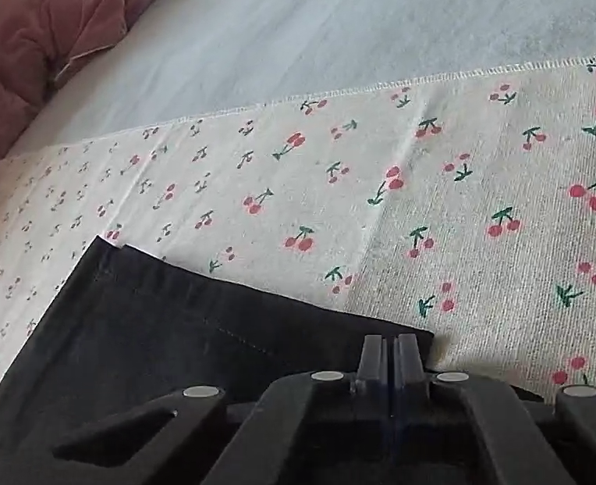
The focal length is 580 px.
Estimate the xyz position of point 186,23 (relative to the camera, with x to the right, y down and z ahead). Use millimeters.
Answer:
(-115, -211, 537)

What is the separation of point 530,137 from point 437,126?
4.4cm

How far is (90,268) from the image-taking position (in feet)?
1.02

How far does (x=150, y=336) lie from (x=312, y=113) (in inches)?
5.33

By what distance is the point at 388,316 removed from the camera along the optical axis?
0.18 m

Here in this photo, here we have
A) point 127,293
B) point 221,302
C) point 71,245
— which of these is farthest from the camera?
point 71,245

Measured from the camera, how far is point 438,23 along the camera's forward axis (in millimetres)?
282

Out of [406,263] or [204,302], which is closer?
[406,263]

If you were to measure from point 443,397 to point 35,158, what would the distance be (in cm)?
54.4

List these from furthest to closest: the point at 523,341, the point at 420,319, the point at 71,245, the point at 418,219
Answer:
1. the point at 71,245
2. the point at 418,219
3. the point at 420,319
4. the point at 523,341

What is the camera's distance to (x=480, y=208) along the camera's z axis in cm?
18.9

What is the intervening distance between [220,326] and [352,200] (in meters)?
0.07

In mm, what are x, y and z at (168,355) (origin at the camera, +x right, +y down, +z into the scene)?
(-49, 42, 214)

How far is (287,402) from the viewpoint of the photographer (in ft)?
0.29

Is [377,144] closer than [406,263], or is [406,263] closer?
[406,263]

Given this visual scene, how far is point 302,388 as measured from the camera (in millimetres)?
96

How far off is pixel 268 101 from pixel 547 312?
0.725ft

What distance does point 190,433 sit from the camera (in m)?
0.08

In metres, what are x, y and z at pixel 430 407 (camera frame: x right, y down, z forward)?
(0.023, 0.029, 0.098)

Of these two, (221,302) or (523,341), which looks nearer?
(523,341)

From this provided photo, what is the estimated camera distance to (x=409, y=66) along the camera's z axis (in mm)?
270

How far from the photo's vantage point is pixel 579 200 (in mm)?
166

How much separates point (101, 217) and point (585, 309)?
30.3 centimetres
